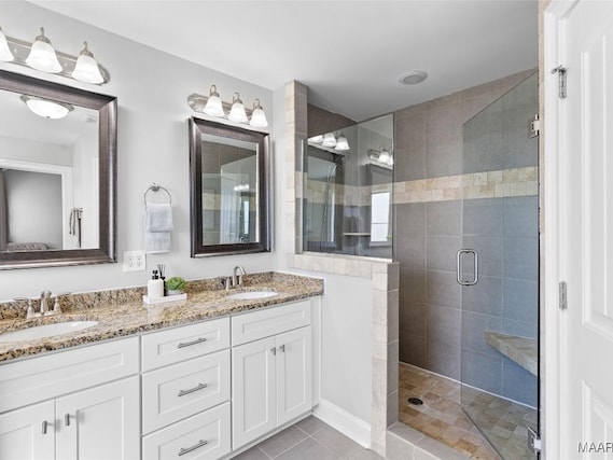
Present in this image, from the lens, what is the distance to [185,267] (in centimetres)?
214

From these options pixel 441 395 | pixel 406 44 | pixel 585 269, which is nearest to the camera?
pixel 585 269

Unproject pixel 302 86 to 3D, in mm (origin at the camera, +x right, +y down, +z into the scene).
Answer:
(-37, -1158, 2533)

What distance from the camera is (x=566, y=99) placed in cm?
114

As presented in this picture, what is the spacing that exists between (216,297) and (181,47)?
5.32ft

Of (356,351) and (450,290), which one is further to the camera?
(450,290)

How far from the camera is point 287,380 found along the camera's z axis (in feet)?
6.60

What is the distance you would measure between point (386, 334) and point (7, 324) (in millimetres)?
1868

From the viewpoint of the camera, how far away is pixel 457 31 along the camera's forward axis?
186 cm

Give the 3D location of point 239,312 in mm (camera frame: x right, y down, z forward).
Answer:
(-381, 472, 1771)

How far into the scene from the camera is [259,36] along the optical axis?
74.2 inches

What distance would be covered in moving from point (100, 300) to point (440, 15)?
96.9 inches

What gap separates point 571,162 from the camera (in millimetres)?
1111

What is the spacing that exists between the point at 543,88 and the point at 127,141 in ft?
6.96

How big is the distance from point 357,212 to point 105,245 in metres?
1.66

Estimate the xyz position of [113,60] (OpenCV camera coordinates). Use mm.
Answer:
(-1145, -1002, 1839)

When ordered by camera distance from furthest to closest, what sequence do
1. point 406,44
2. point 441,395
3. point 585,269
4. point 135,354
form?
point 441,395
point 406,44
point 135,354
point 585,269

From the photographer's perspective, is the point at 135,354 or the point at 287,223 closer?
the point at 135,354

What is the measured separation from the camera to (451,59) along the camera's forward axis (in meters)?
2.18

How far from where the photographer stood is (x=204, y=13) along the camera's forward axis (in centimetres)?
169

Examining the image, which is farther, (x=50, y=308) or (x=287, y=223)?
(x=287, y=223)

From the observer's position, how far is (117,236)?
6.06 feet

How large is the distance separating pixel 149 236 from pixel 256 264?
873mm
